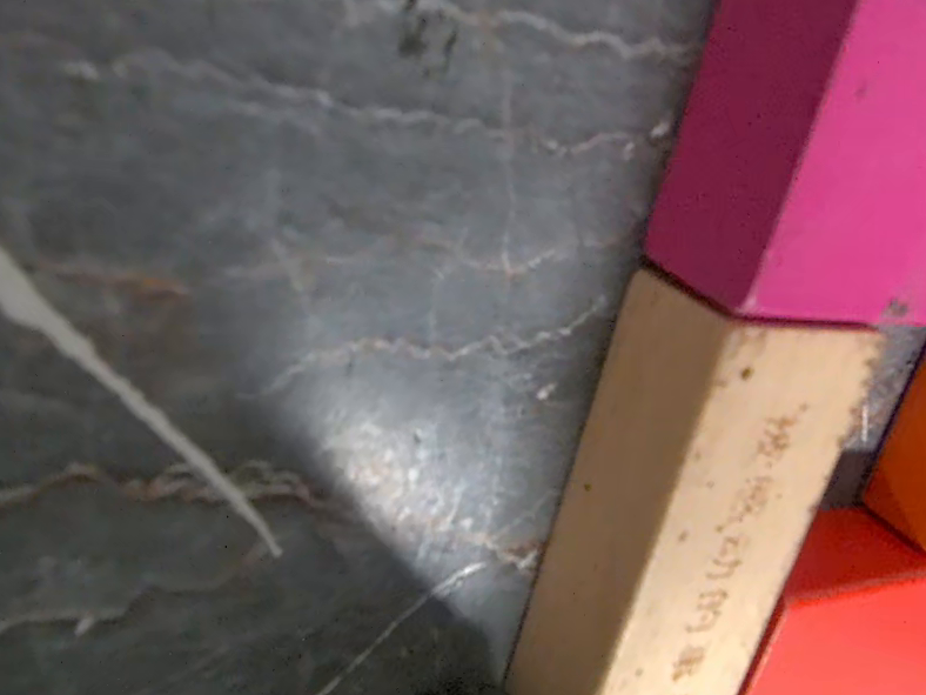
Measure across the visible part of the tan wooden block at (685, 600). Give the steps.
True size ≈ 2.7 cm
Endpoints: (543, 555), (764, 625)
Apparent size = √((764 − 543)² + (625 − 555)²) = 232 px
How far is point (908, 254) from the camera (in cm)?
7.7
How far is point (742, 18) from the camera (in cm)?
7.0
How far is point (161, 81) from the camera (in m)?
0.054
